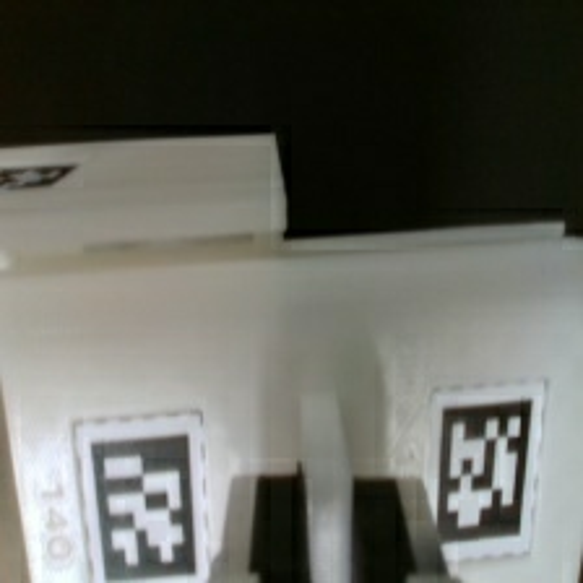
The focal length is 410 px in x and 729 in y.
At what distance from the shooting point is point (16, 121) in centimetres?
12.3

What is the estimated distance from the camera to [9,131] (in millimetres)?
124

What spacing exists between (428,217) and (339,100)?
0.038m

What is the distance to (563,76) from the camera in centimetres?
13.5

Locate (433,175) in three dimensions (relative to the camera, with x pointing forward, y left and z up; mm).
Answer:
(137, -46, 21)

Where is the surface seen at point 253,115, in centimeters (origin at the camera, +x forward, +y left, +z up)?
(12.9, 1.3, 3.0)

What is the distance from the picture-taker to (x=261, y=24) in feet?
0.408

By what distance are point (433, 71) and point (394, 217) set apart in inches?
1.12

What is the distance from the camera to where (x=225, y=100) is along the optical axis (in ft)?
0.417

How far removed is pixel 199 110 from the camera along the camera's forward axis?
12.7cm

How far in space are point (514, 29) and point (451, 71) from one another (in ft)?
0.068

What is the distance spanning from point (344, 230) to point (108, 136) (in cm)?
7.6

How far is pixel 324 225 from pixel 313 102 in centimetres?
2.3

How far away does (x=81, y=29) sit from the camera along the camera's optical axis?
0.121 metres

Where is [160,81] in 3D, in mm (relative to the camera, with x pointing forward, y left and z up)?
(125, 41, 35)

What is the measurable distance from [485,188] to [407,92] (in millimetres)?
34

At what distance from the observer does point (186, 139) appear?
129 mm

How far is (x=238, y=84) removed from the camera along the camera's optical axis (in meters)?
0.127
